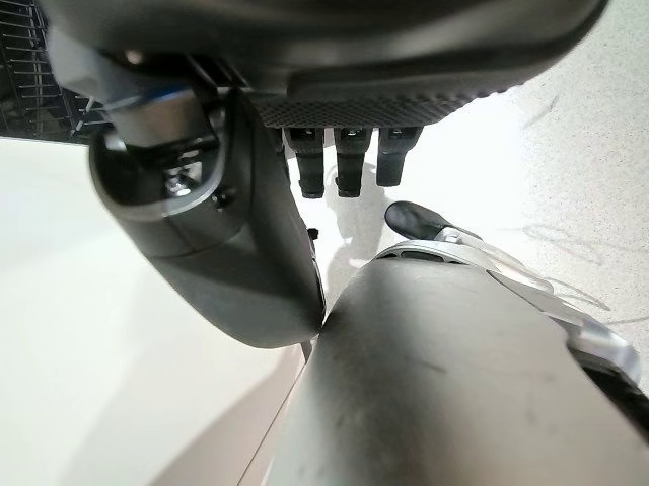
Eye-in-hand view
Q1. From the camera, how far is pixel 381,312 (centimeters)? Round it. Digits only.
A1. 8

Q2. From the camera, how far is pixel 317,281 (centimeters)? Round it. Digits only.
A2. 9

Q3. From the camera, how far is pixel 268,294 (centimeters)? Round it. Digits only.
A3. 7

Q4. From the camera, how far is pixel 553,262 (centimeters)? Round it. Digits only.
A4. 61

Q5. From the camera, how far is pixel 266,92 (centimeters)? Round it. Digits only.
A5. 6

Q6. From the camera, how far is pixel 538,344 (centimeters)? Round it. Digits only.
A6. 7

